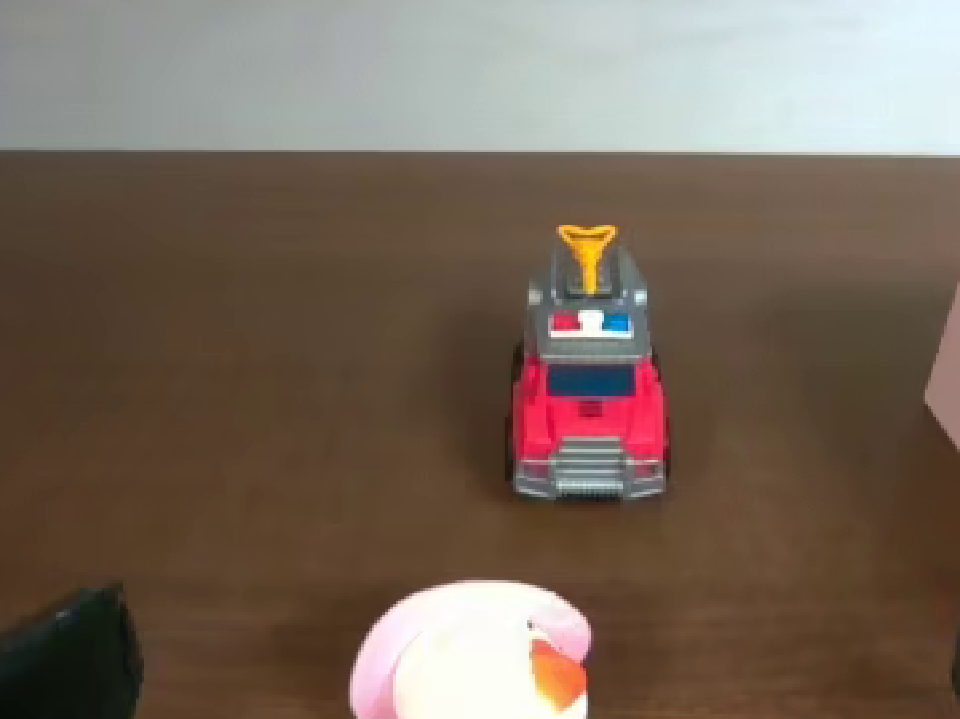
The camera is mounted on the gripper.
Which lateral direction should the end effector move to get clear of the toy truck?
left
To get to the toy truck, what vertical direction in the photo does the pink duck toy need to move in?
up
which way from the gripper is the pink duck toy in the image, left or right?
left
